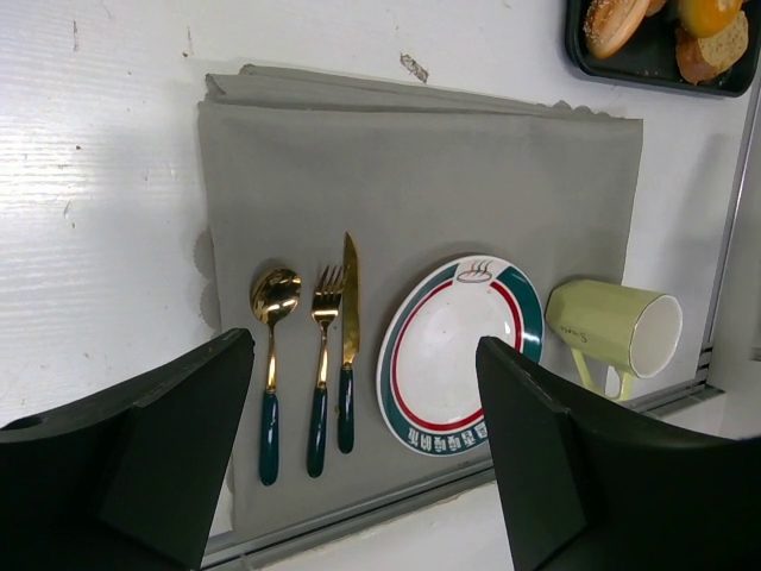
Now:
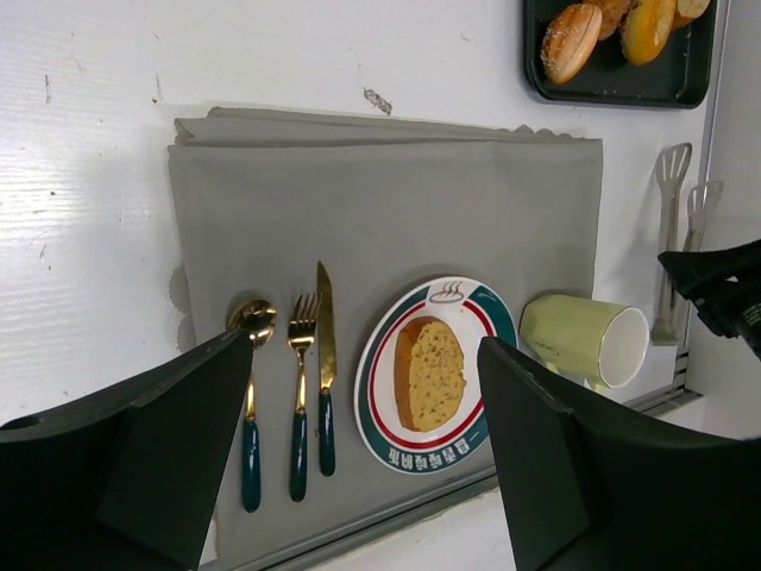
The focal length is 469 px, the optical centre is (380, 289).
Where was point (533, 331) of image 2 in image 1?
[560, 316]
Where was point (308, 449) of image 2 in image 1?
[327, 425]
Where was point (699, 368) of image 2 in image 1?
[723, 363]
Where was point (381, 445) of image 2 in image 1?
[401, 425]
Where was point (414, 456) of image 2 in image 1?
[433, 437]
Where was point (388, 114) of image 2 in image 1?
[424, 82]
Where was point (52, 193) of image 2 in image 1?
[78, 147]
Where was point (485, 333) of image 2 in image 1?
[511, 316]
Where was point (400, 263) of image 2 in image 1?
[428, 239]
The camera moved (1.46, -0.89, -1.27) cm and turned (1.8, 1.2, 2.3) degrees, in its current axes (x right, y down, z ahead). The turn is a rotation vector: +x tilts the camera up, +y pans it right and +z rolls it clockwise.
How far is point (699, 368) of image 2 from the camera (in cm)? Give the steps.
Same point in image 1: (723, 363)
Lens distortion: small
Without the rotation = (723, 363) rotated by (-1.8, -1.2, -2.3) degrees = (713, 363)
Shift in x = 713 - 699 = 14 px
Pixels from centre = 713 - 380 = 333 px
Depth = (focal length * move right - pixels from centre * move ahead) / shift = (469 * 1.46 - 333 * (-1.27)) / 14 = (684.74 - (-422.91)) / 14 = 1107.65 / 14 = 79.1 cm
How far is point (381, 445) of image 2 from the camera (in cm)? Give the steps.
Same point in image 1: (401, 425)
Lens distortion: small
Without the rotation = (401, 425) rotated by (-1.8, -1.2, -2.3) degrees = (397, 440)
Shift in x = 397 - 381 = 16 px
Pixels from centre = 397 - 380 = 17 px
Depth = (focal length * move right - pixels from centre * move ahead) / shift = (469 * 1.46 - 17 * (-1.27)) / 16 = (684.74 - (-21.59)) / 16 = 706.33 / 16 = 44.1 cm
